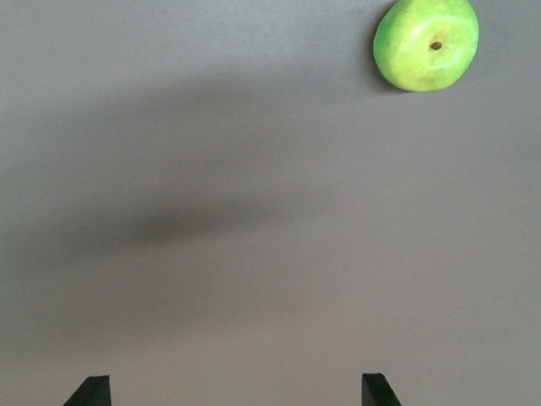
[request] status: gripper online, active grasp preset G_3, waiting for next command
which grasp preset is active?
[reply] the active grasp preset is G_3.
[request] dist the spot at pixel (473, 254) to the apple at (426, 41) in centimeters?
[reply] 25.7 cm
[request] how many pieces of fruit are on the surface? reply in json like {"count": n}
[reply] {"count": 1}
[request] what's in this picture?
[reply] a green apple sits on a plain grey surface near the top right, with two dark gripper tips showing at the bottom edge.
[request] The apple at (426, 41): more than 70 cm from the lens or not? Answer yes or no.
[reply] No
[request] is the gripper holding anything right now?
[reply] no, it's empty
